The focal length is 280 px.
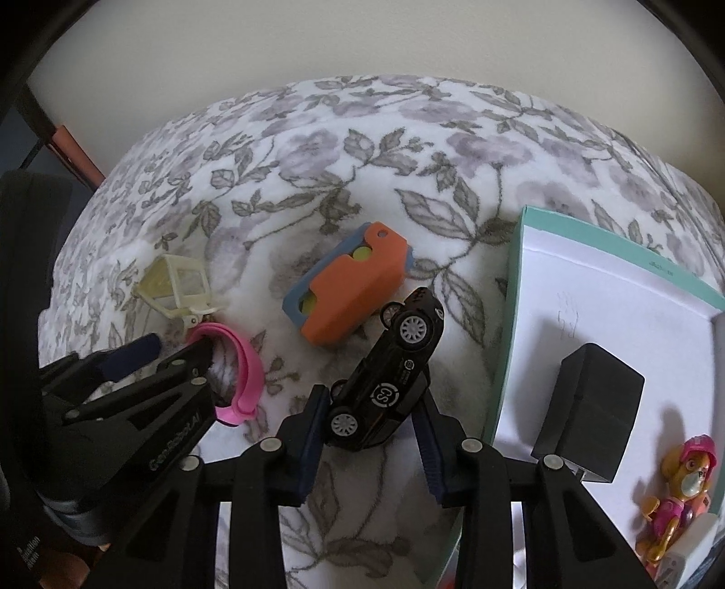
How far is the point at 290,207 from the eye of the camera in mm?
189

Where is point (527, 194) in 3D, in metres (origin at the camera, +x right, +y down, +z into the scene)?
(0.112, -0.088, 0.159)

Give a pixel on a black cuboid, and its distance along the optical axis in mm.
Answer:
[594,407], 81 mm

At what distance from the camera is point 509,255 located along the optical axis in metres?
0.144

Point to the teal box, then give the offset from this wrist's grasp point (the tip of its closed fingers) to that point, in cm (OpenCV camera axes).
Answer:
[512,326], offset (5.8, -3.4, -2.6)

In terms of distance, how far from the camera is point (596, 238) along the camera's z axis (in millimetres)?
115

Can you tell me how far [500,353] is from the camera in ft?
0.397

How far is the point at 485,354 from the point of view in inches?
5.11

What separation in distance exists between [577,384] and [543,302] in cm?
5.6

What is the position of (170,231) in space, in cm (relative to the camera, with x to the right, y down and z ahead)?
(-19.6, -8.8, 21.7)

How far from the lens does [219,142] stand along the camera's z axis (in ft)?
0.879

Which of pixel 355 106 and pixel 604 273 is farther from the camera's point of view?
pixel 355 106

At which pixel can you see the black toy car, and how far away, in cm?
(385, 371), 10.4 cm

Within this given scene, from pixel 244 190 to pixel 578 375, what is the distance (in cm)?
26.9

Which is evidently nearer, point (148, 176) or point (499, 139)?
point (499, 139)

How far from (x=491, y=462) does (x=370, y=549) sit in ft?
0.296

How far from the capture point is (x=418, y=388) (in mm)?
104

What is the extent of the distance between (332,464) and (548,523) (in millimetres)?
104

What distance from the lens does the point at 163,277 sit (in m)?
0.122

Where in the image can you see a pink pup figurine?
(680, 490)

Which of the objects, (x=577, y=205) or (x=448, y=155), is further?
(x=448, y=155)
